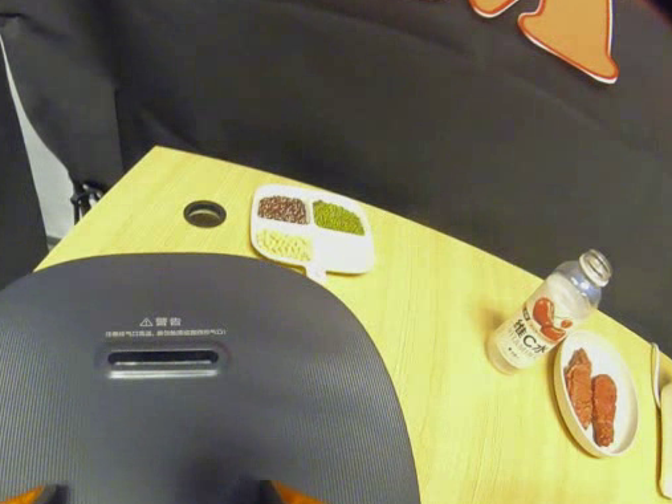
<question>Which one is less deep in the scene, the wooden table at (459,452) or the dark grey rice cooker at (167,426)?</question>
<answer>dark grey rice cooker</answer>
<question>Which is closer to the camera if you compare the point at (370,295) and the point at (8,334)?</question>
<answer>point at (8,334)</answer>
<question>What's the range from the camera to the point at (17,16)? I need it in inches.</question>
<answer>21.6</answer>
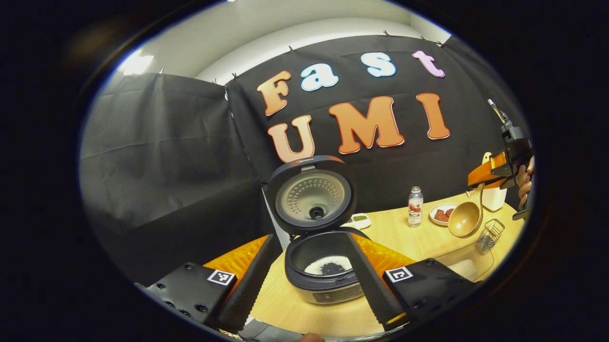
<question>Which one is less deep in the scene, the wooden table at (409,235) or the rice cooker at (323,280)?</question>
<answer>rice cooker</answer>
<question>Which is closer to the camera if you compare the point at (342,181) and the small bottle at (415,206)?</question>
<answer>point at (342,181)</answer>
<question>What's the range from the camera to the point at (266,105)? I need it in inches.</question>
<answer>37.4</answer>
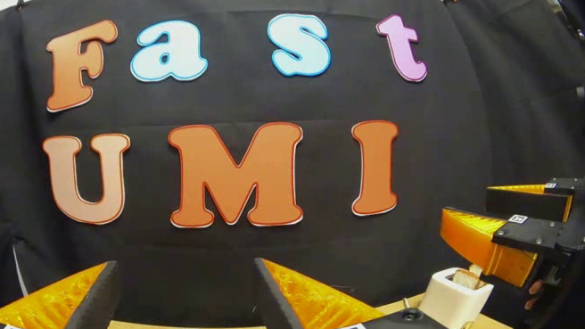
<question>What's the range from the camera to the point at (306,123)? I need it in inches.</question>
<answer>30.1</answer>
